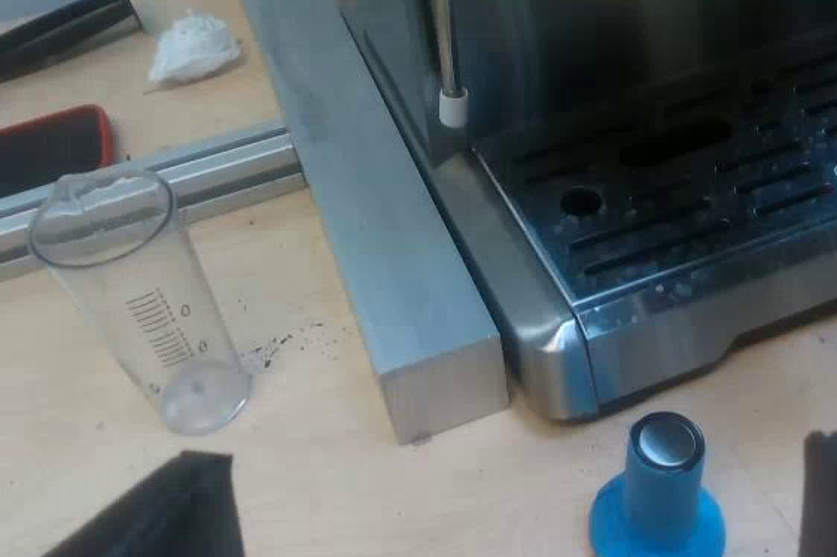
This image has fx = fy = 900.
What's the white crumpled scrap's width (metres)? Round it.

0.04 metres

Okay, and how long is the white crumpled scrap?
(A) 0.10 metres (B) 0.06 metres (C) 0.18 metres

(B)

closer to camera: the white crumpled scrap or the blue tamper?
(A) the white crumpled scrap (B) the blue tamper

(B)

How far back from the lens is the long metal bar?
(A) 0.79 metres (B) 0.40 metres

(B)

